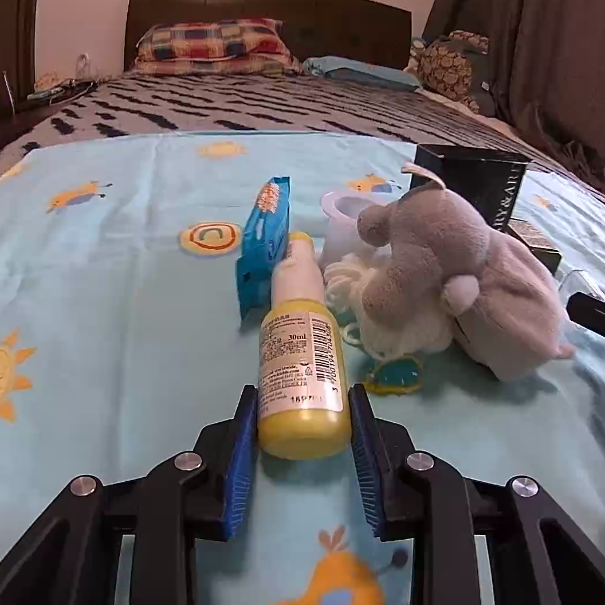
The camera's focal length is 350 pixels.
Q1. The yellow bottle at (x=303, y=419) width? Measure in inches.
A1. 1.1 inches

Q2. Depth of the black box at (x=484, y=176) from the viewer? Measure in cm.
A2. 16.4 centimetres

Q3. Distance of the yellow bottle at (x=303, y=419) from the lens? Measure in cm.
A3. 10.0 centimetres

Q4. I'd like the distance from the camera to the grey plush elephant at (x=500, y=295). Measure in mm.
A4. 126 millimetres

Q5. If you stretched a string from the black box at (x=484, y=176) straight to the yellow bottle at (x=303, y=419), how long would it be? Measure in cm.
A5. 15.6 centimetres

